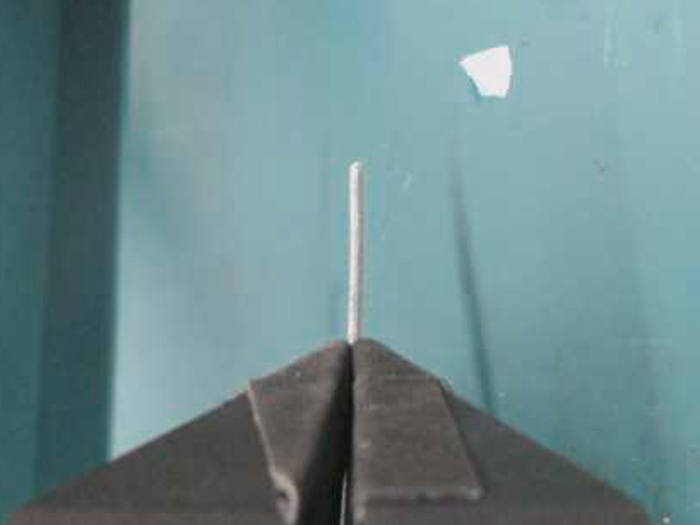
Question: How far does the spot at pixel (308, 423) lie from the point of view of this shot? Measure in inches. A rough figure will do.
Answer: About 4 inches.

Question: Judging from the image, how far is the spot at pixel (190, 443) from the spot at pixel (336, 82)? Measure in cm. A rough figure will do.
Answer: 13 centimetres

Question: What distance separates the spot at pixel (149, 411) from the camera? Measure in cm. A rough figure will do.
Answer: That's 20 centimetres.

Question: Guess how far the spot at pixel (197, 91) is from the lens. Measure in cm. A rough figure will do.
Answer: The camera is 22 centimetres from the spot at pixel (197, 91).

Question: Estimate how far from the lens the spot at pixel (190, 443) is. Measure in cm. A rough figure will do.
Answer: Maybe 10 centimetres.

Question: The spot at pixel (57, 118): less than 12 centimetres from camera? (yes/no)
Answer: no

